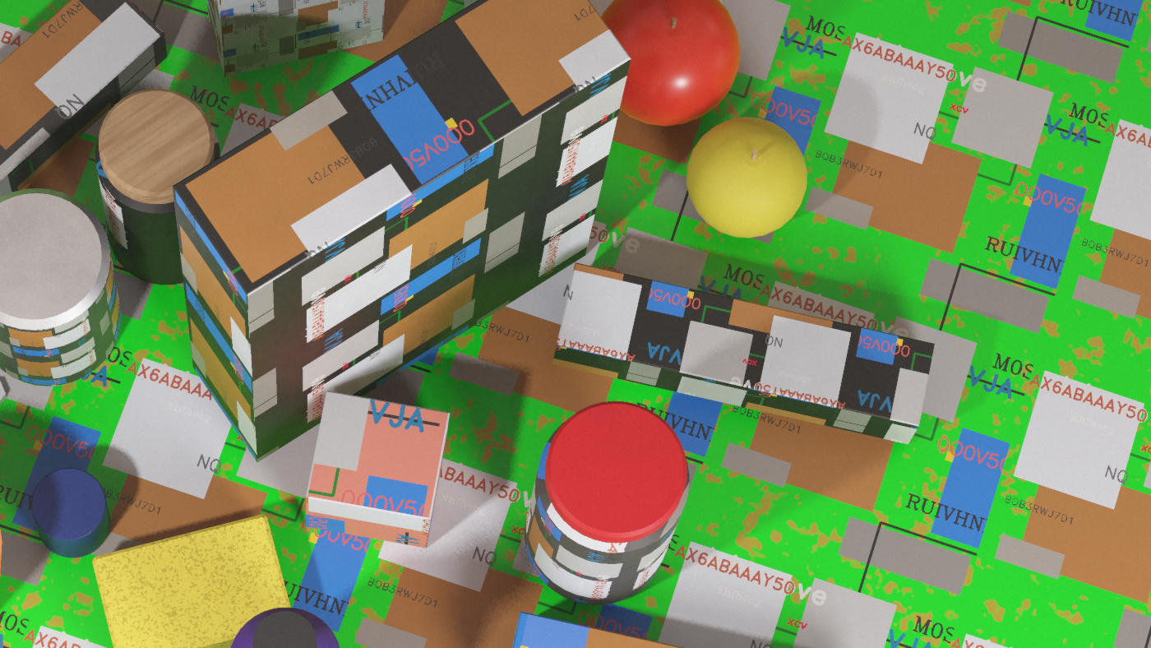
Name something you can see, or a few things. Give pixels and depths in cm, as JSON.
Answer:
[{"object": "cylinder", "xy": [71, 512], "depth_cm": 181.6}, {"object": "jar", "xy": [606, 502], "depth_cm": 173.0}]

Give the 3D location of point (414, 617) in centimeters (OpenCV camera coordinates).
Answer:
(-8.3, 15.1, 185.4)

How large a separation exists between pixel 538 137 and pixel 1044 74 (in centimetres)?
41.5

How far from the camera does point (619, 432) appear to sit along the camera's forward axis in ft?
5.71

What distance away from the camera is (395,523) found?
182.4 cm

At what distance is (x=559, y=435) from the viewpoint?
1.74 metres

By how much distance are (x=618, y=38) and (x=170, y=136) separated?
25.8 centimetres

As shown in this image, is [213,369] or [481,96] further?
[213,369]

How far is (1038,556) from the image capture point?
6.189 feet

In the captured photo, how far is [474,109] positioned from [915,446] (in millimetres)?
389

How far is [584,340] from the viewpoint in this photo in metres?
1.86

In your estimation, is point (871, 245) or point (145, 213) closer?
point (145, 213)

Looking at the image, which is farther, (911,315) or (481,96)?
(911,315)

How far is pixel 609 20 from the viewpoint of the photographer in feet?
6.22

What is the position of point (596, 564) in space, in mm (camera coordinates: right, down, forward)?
(10, 119, 1771)

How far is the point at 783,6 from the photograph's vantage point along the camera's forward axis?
196.8 centimetres

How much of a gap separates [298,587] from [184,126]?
0.25 meters

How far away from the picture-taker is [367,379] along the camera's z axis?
1.86 meters
